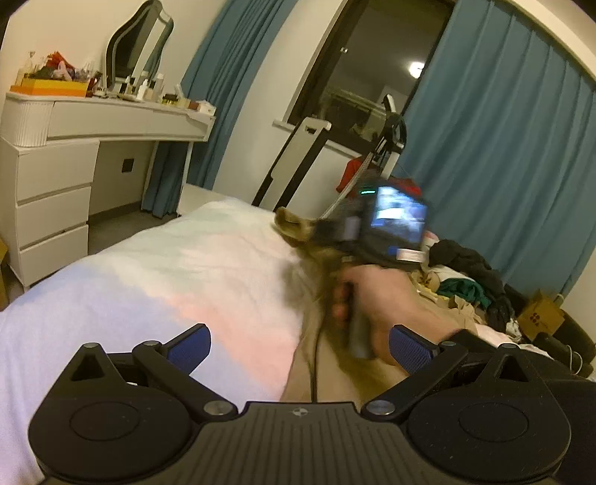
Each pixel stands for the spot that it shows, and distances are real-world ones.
Pixel (231, 322) to pixel (301, 133), how far? Tell me briefly.
Answer: About 1.25 metres.
How far is it from pixel (297, 72) over to pixel (537, 250)? Tell me briefly.
Answer: 2.05 metres
Give me the range from the camera to pixel (298, 47). Answer in a sentence.
Answer: Its depth is about 1.58 metres.
From the camera's point of view, is pixel (450, 276) more than 2 metres away? Return a boolean.
Answer: False
If I drew a straight line from pixel (450, 276) to pixel (298, 47), how long would it be? Answer in a sentence.
Answer: I get 1.82 metres.
How far from the camera would you say pixel (297, 72) is? Tell me briefly.
Answer: Roughly 1.65 metres.
